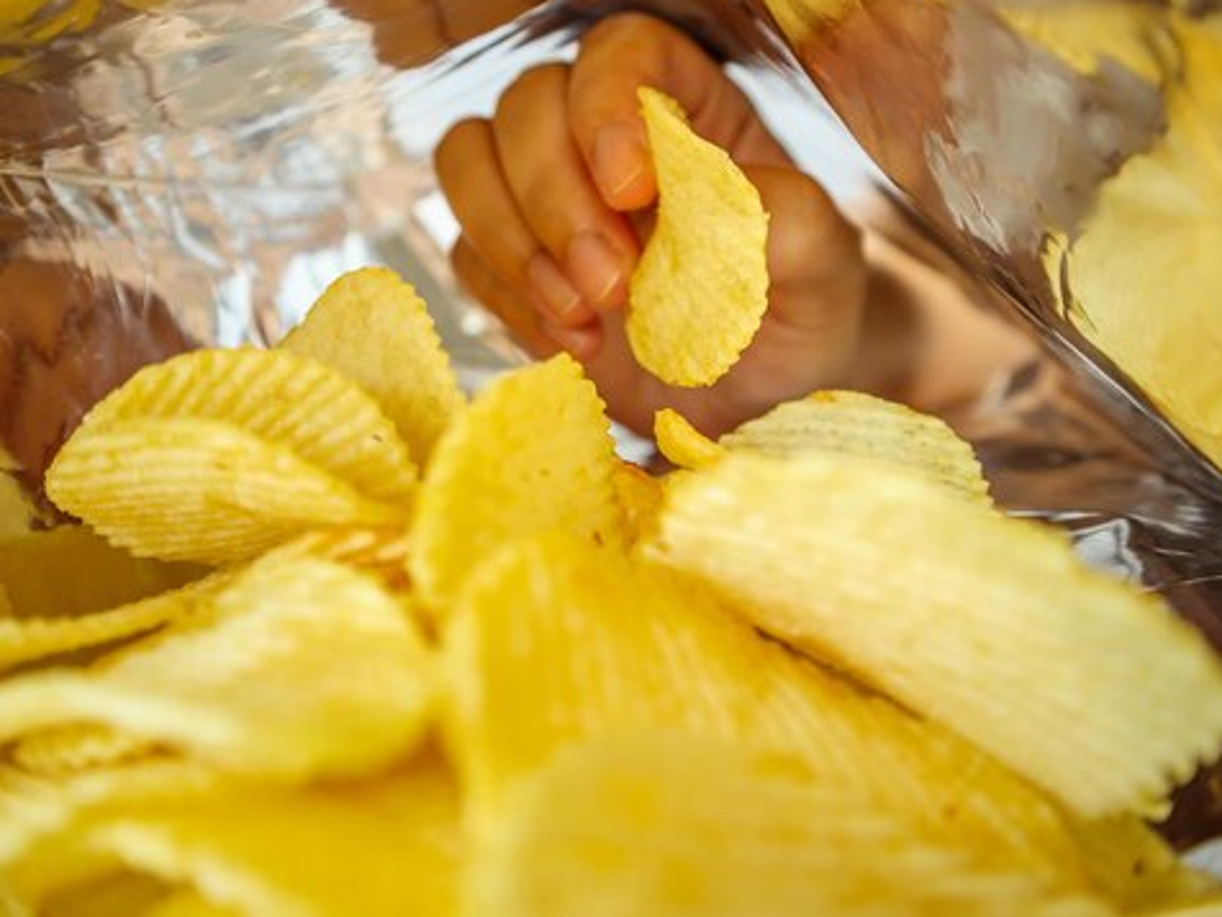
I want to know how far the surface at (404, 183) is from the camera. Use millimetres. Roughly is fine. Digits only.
464
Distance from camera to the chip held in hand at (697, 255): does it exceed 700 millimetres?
no
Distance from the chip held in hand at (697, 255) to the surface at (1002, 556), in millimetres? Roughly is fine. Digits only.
97
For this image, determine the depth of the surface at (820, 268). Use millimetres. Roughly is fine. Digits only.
442
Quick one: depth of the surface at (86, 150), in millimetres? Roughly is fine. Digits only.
420
